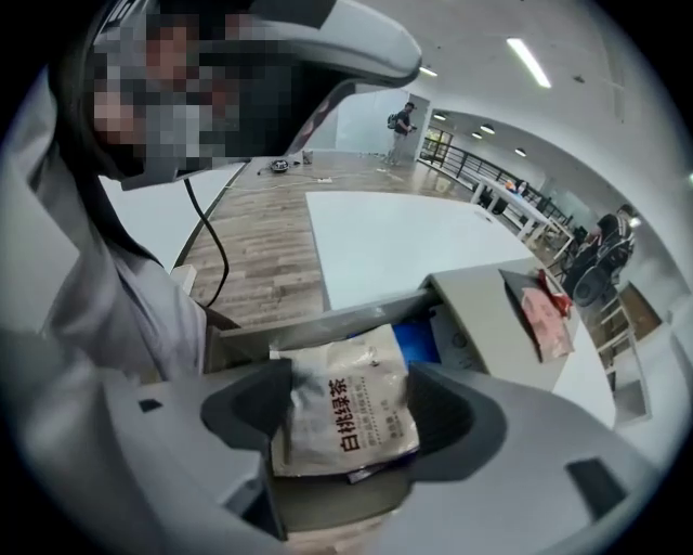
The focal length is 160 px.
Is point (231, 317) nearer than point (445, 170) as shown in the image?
Yes

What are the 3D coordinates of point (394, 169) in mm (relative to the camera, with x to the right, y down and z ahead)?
(1139, -2701, 3443)

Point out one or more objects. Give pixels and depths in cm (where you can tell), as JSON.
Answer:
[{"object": "blue packet", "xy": [417, 341]}, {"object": "cream packet", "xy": [341, 396]}, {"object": "open drawer", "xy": [326, 322], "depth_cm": 9.6}]

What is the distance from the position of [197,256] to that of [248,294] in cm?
72.6

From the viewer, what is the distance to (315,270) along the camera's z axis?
1174mm

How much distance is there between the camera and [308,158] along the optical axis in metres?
2.94

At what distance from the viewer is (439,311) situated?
0.12 m

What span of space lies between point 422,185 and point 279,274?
10.947 feet

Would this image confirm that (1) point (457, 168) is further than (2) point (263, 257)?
Yes

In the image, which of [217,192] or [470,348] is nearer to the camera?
[470,348]

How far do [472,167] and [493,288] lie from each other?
6.10 m

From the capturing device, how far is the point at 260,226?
1440 millimetres

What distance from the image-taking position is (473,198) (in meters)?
1.54

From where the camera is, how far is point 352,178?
8.485 ft

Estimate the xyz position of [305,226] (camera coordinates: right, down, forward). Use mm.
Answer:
(-402, -531, 1506)

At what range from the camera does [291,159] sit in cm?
292.6

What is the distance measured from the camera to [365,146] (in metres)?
4.07
